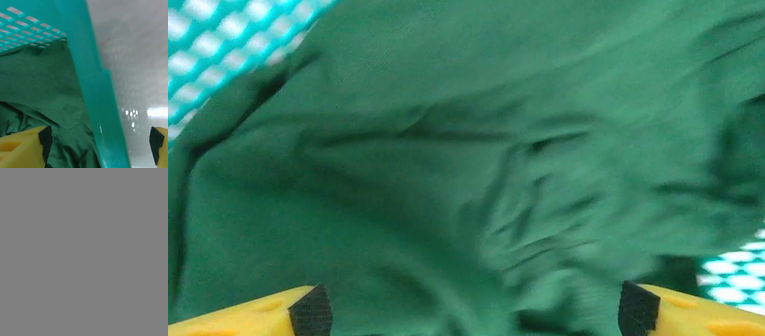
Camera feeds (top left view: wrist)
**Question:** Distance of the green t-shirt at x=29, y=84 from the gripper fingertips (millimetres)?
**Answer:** 136 millimetres

